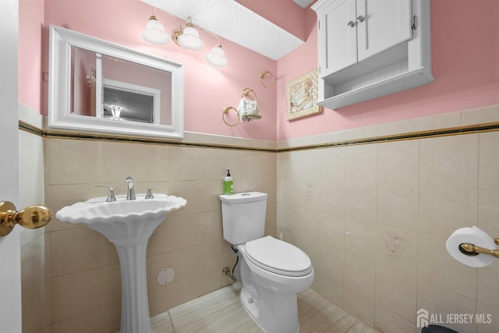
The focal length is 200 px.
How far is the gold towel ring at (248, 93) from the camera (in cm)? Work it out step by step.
Edge pixels: (241, 93), (256, 95)
Actual size ≈ 13.5 cm
Apparent size = √((256 - 241)² + (95 - 93)²) = 15 px
Distance from the camera = focal length · actual size / apparent size = 200 · 13.5 / 15 = 180.0 cm
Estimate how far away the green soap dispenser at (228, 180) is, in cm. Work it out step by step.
Edge pixels: (228, 169), (228, 194)
Actual size ≈ 20.0 cm
Apparent size = 194 - 169 = 25 px
Distance from the camera = focal length · actual size / apparent size = 200 · 20.0 / 25 = 160.0 cm
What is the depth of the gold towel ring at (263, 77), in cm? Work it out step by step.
Edge pixels: (259, 73), (268, 86)
Actual size ≈ 14.9 cm
Apparent size = √((268 - 259)² + (86 - 73)²) = 16 px
Distance from the camera = focal length · actual size / apparent size = 200 · 14.9 / 16 = 186.2 cm
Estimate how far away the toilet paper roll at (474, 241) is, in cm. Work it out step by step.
Edge pixels: (445, 246), (496, 246)
Actual size ≈ 15.9 cm
Apparent size = 496 - 445 = 51 px
Distance from the camera = focal length · actual size / apparent size = 200 · 15.9 / 51 = 62.4 cm
